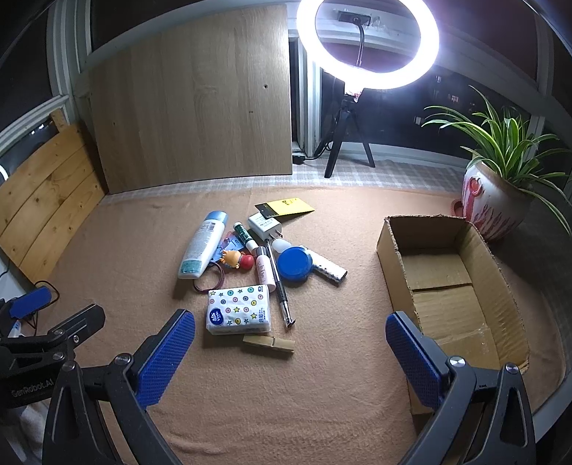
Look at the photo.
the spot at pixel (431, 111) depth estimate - 51 centimeters
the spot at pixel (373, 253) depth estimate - 34 centimeters
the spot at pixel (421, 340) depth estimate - 7 centimeters
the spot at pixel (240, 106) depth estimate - 43 centimeters
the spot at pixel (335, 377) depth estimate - 21 centimeters
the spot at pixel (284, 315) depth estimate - 27 centimeters
